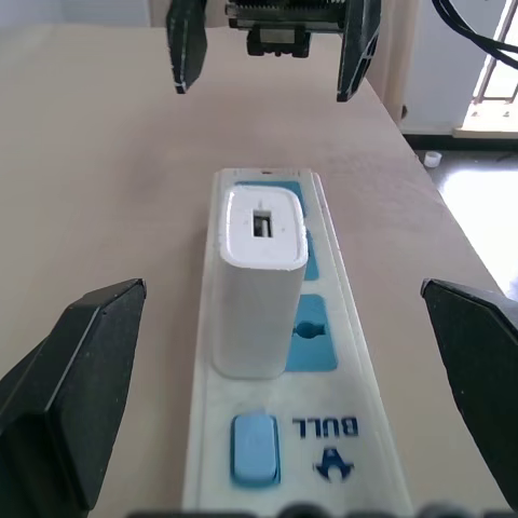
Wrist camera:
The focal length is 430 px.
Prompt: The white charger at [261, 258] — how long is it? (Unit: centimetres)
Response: About 5.8 cm.

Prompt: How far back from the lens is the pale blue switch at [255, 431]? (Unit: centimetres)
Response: About 11.6 cm.

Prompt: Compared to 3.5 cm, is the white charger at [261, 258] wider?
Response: No.

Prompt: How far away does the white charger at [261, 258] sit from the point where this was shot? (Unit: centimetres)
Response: About 10.7 cm.

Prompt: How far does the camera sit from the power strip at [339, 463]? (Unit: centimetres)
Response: About 11.2 cm.

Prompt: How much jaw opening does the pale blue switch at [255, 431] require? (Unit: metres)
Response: About 0.012 m.

